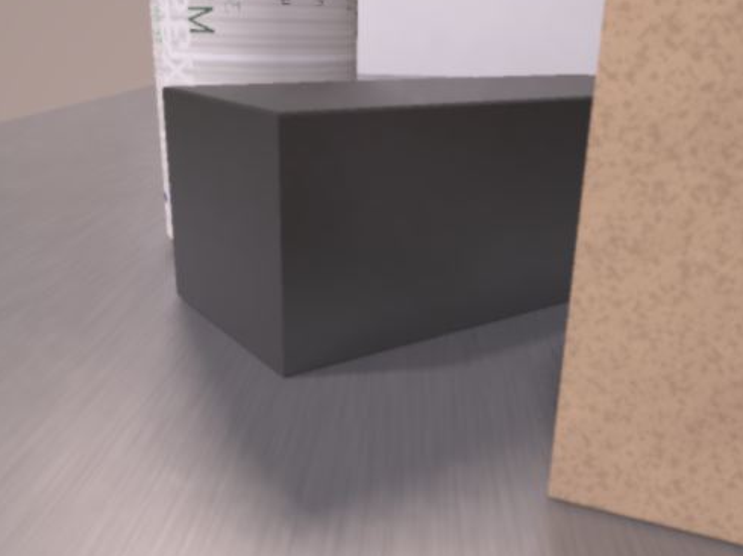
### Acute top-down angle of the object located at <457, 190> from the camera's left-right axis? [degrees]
35

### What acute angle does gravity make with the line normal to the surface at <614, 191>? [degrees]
90

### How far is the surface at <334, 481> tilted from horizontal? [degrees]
0

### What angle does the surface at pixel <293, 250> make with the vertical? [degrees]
0

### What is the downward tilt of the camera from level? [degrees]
19

